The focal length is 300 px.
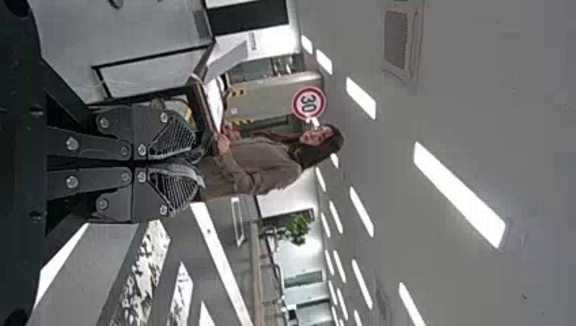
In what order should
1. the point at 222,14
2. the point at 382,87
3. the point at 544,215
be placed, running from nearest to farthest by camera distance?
the point at 544,215, the point at 382,87, the point at 222,14

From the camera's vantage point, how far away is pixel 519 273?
203.9 centimetres

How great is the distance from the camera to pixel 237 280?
5.63 meters

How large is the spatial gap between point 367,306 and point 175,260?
19.138 feet

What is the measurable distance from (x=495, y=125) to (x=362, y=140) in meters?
3.19

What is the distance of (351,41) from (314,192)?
696.3cm

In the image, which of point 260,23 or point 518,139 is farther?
point 260,23

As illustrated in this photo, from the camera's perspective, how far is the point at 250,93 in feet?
21.02

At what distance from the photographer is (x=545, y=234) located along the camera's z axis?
5.773 ft

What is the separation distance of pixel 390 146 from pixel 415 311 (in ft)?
7.85

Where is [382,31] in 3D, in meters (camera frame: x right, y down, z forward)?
(1.136, -1.644, 3.715)

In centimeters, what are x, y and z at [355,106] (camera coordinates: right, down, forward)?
(113.1, -99.6, 533.4)

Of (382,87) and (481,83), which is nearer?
(481,83)

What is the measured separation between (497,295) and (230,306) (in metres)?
3.81

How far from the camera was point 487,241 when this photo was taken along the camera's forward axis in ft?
7.69

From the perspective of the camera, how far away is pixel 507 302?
2.23 metres

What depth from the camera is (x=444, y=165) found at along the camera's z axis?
276.8 centimetres

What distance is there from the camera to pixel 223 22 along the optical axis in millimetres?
7842

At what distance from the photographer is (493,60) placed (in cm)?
199.6

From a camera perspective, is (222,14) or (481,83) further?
(222,14)

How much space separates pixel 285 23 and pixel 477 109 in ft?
23.25

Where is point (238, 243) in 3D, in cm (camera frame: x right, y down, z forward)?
(-122.0, 185.2, 663.3)

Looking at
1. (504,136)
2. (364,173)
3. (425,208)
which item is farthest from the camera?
(364,173)
